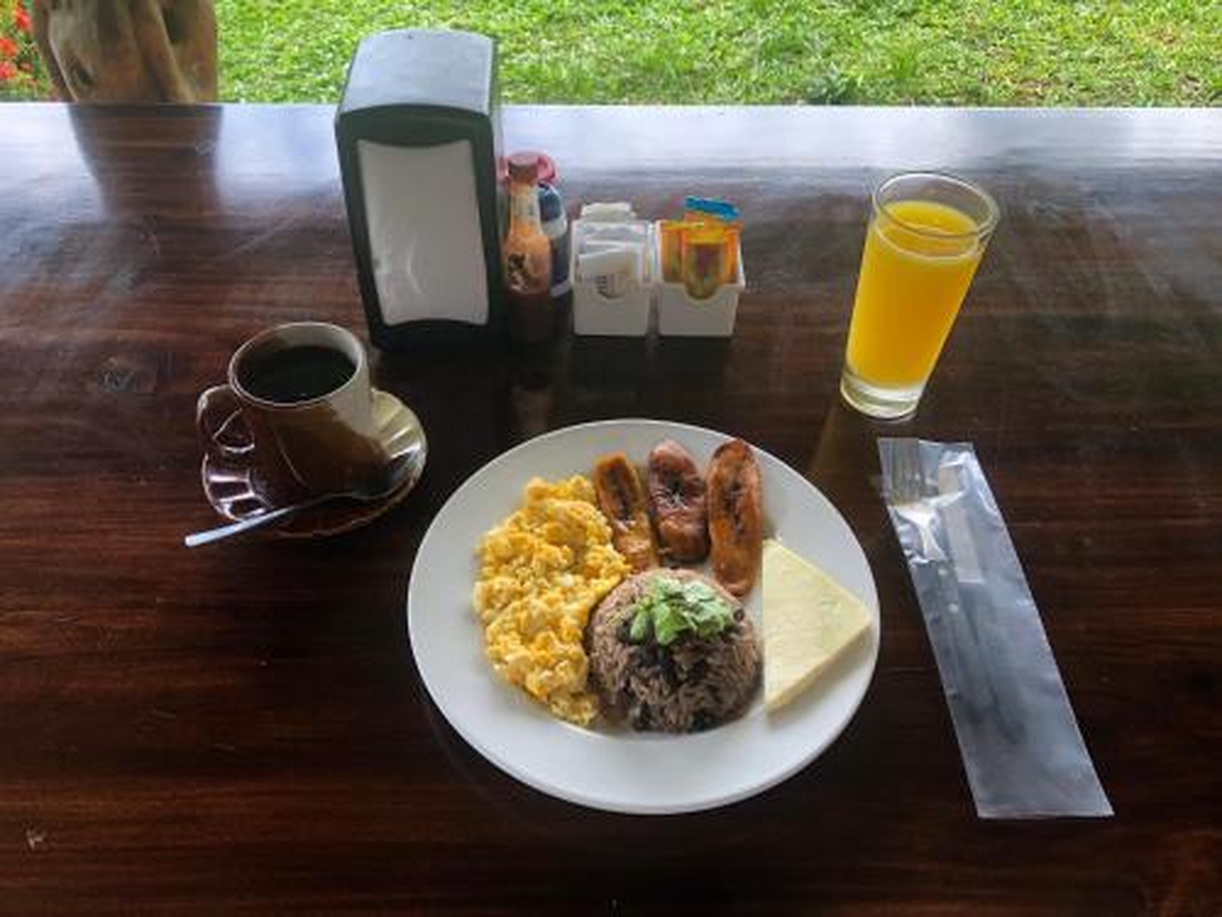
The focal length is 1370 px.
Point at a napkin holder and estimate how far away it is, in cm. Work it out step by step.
Position in the image: (424, 187)
Edges: (414, 30), (431, 343)
Apparent size = √((431 − 414)² + (343 − 30)²) = 313 px
Real size ≈ 19.9 cm
Distance = focal length × real size ÷ apparent size = 1370 × 19.9 ÷ 313 = 87.1 cm
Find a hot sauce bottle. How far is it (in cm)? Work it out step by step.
Position in the image: (526, 255)
Edges: (521, 155), (531, 341)
Apparent size = √((531 − 521)² + (341 − 155)²) = 186 px
Real size ≈ 12.7 cm
Distance = focal length × real size ÷ apparent size = 1370 × 12.7 ÷ 186 = 93.5 cm
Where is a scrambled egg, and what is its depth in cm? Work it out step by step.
Position in the image: (546, 592)
Edges: (541, 700), (556, 482)
Apparent size = √((556 − 541)² + (700 − 482)²) = 219 px
Real size ≈ 12.9 cm
Distance = focal length × real size ÷ apparent size = 1370 × 12.9 ÷ 219 = 80.7 cm
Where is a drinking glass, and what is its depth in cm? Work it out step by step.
Position in the image: (912, 284)
Edges: (871, 414), (947, 177)
Apparent size = √((947 − 871)² + (414 − 177)²) = 249 px
Real size ≈ 16.4 cm
Distance = focal length × real size ÷ apparent size = 1370 × 16.4 ÷ 249 = 90.2 cm
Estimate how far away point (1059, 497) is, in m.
0.89
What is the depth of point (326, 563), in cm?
83.7
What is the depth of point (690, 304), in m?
0.96
